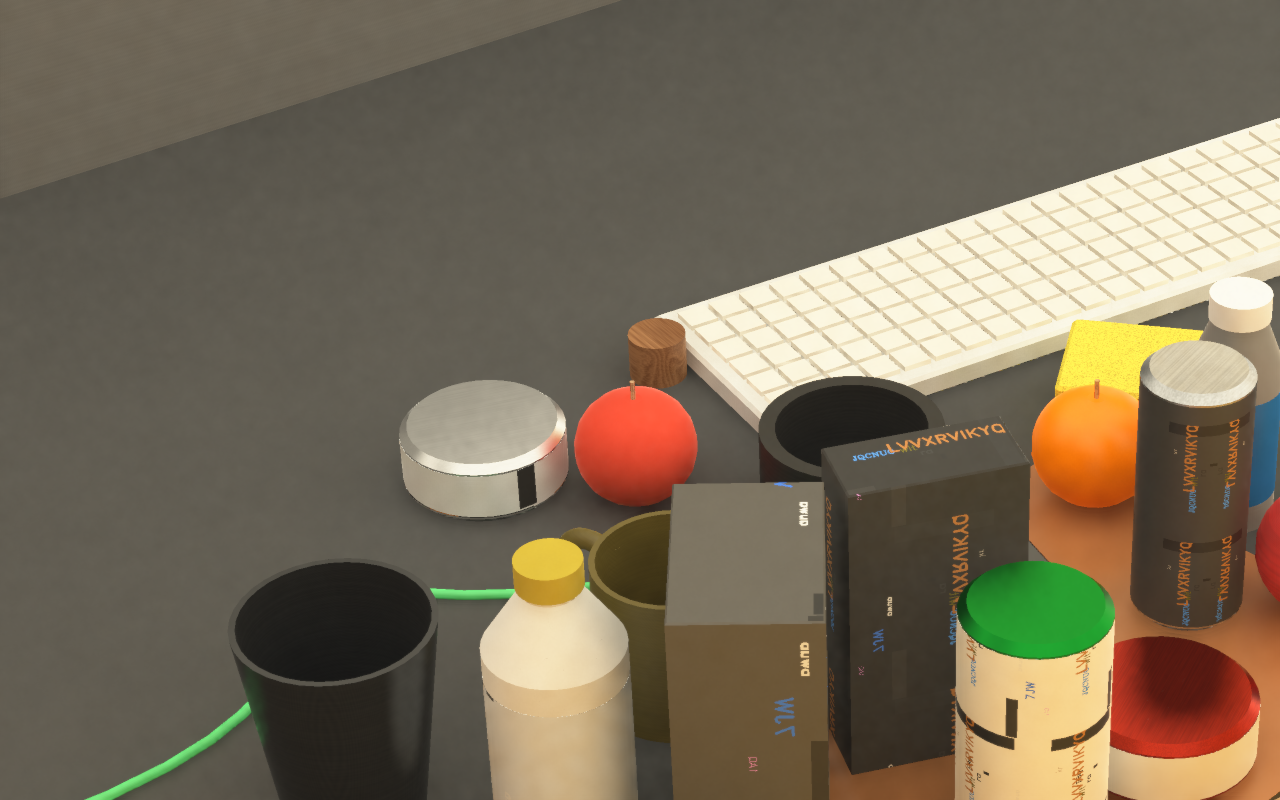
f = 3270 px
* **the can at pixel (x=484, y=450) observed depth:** 164 cm
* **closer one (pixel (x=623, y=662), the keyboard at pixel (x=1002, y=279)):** pixel (x=623, y=662)
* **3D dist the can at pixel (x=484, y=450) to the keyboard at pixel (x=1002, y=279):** 33 cm
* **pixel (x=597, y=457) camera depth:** 162 cm
